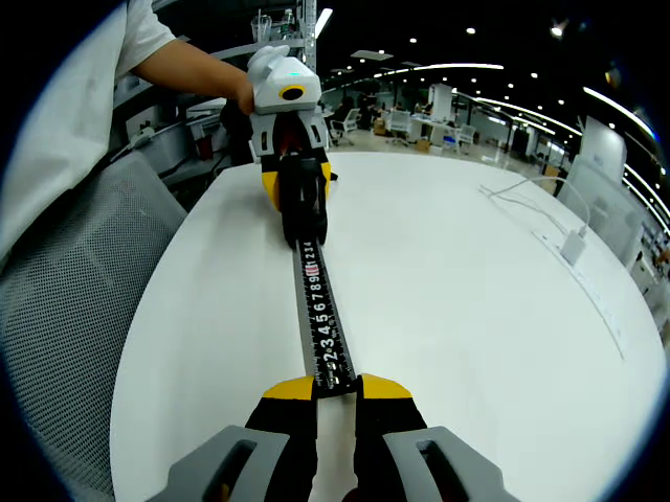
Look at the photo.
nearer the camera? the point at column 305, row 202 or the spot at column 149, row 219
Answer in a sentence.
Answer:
In the comparison between the point at column 305, row 202 and the spot at column 149, row 219, the closer to the camera is the point at column 305, row 202.
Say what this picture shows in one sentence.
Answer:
A gripper holds the end of a black measuring tape stretched across a white table toward another handheld gripper device.
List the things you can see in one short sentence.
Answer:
There is a white table, a black measuring tape, two grippers with yellow parts, a person's arm, a mesh chair, a white cable and office furniture.
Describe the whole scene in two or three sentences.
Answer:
A wide-angle view looks across a white table in a large office with a dark ceiling and bright lights. A black tape with white numbers runs from the near gripper's jaws to a white, black and yellow device held by a person in a white top. A grey mesh chair is on the left, and desks and chairs fill the background.
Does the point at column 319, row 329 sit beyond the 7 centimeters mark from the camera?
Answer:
Yes
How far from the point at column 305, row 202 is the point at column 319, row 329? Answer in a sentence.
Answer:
The point at column 305, row 202 lies at a distance from the point at column 319, row 329 of about 12.4 centimeters.
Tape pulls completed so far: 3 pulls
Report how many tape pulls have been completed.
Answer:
3 pulls
